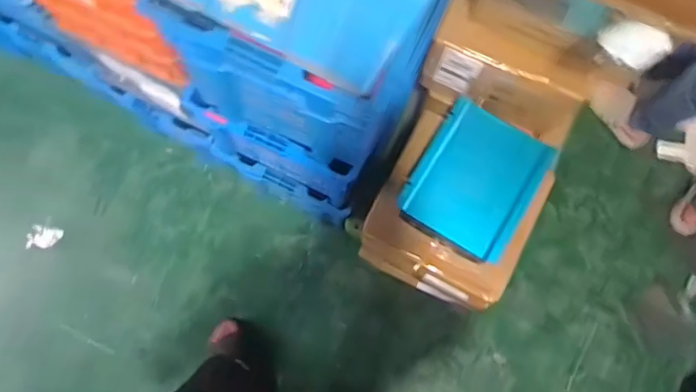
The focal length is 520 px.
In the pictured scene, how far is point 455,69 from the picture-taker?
41.20 inches

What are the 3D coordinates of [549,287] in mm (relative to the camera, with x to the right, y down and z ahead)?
(590, 266, 1524)

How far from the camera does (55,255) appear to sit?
1.472 meters

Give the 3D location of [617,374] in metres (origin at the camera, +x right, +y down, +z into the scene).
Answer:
(0.740, 0.491, 1.435)

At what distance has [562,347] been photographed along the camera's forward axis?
1.479m

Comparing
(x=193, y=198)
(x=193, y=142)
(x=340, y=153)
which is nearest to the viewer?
(x=340, y=153)

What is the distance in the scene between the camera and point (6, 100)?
5.218 feet

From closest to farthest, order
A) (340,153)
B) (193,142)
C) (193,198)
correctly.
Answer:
(340,153)
(193,142)
(193,198)

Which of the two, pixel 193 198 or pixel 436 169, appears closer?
pixel 436 169

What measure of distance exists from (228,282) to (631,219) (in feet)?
4.207

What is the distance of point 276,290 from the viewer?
1466 millimetres

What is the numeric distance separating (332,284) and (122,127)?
794 millimetres

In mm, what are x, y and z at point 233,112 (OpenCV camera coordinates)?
(-224, -164, 1022)

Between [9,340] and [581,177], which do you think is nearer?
[9,340]

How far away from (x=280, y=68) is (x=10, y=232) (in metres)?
1.144

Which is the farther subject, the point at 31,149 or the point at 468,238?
the point at 31,149

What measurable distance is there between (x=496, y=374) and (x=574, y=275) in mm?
363

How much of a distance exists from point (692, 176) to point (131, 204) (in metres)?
1.708

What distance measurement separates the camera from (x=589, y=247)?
1.499 metres

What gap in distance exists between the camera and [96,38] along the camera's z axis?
3.492 feet

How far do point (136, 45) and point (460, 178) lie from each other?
2.357 ft

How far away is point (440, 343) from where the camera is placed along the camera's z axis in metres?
1.444

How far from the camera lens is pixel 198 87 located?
1022 millimetres
